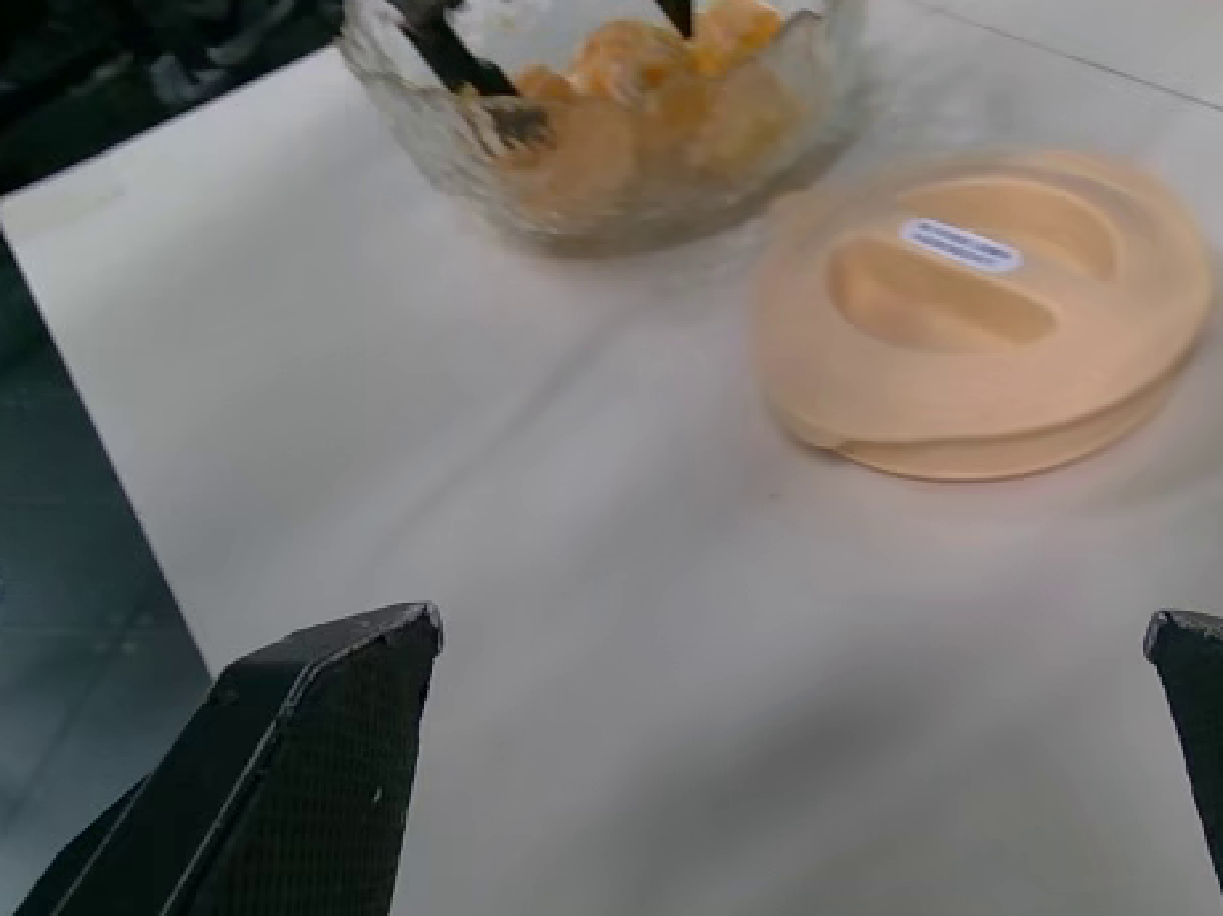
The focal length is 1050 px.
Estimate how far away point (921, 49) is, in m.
0.435
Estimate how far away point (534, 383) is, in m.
0.338
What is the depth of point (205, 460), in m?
0.348
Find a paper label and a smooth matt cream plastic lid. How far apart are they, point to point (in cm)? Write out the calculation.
Paper label: pixel (996, 258), depth ≈ 30.6 cm
Smooth matt cream plastic lid: pixel (972, 319), depth ≈ 30.4 cm
Difference across the image ≈ 2.0 cm
Depth difference = 30.6 − 30.4 = 0.2 cm
Distance = √(difference across the image² + depth difference²) = √(2.0² + 0.2²) = 2.0 cm
